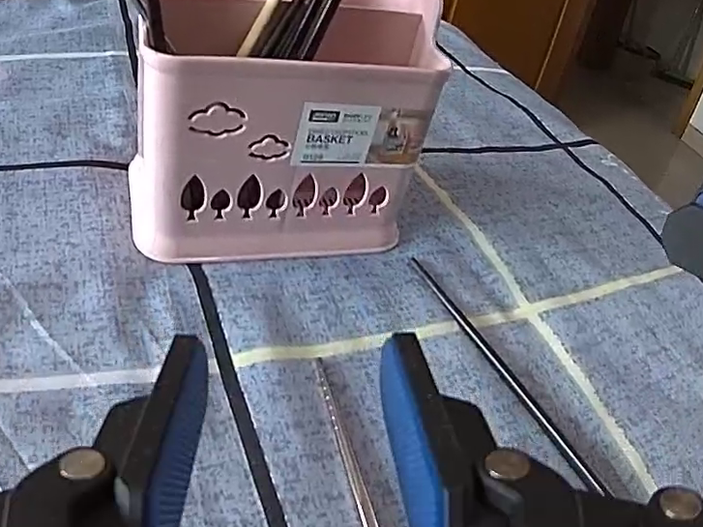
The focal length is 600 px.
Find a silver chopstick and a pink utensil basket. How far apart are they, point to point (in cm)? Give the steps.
Silver chopstick: at (344, 447), depth ≈ 22.2 cm
Pink utensil basket: at (258, 159), depth ≈ 27.7 cm
Offset in the image plane ≈ 12.3 cm
Depth offset = 27.7 − 22.2 = 5.5 cm
Distance = √(offset in the image plane² + depth offset²) = √(12.3² + 5.5²) = 13.5 cm
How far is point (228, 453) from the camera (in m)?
0.214
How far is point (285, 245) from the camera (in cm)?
31.1
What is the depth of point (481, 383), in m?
0.259
